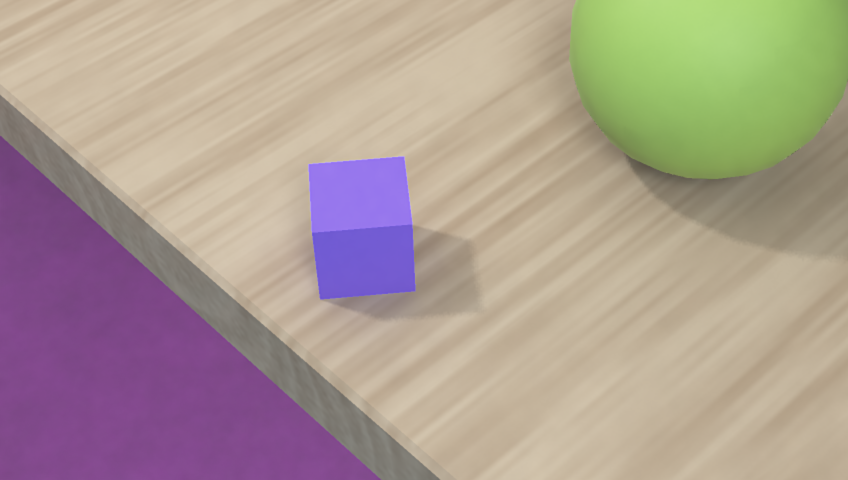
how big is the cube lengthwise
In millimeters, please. 38
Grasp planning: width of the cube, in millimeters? 26
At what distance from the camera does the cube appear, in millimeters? 365
